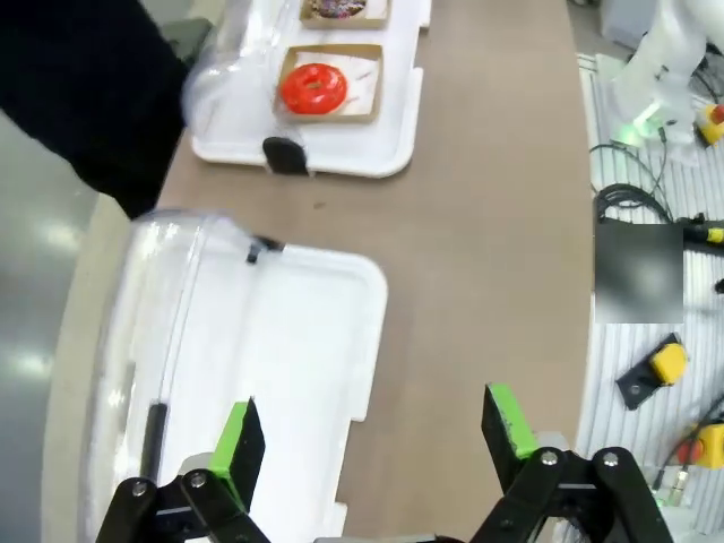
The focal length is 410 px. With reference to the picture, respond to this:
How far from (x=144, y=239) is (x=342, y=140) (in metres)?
0.289

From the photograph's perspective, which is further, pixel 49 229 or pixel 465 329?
pixel 49 229

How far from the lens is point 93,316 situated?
1.449m

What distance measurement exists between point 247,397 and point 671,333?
2.231 feet

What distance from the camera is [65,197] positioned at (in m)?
1.672

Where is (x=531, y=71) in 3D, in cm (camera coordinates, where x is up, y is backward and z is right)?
(31.6, -53.8, 26.2)

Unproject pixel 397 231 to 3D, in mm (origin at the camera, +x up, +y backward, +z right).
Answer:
(55, -491, 44)

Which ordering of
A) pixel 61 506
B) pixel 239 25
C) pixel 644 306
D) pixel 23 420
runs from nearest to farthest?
pixel 239 25 < pixel 644 306 < pixel 61 506 < pixel 23 420

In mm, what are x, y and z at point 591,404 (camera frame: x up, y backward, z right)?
(-200, -551, 361)

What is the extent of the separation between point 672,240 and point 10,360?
2.577 m

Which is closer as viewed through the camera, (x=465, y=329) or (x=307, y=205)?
(x=465, y=329)

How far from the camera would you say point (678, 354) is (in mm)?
515

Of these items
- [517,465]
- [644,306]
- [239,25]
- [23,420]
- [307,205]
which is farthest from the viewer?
[23,420]

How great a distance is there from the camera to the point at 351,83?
21.14 inches

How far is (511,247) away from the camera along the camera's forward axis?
1.562 feet

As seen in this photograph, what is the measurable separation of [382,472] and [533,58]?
62.9cm

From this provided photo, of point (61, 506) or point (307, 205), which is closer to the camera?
point (307, 205)

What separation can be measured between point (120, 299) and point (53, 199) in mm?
1987

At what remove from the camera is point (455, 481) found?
0.413m

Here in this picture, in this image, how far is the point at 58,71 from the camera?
0.404 meters

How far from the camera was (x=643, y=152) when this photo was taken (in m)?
0.637

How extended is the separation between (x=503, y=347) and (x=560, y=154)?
11.00 inches

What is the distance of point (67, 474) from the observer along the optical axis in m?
1.295
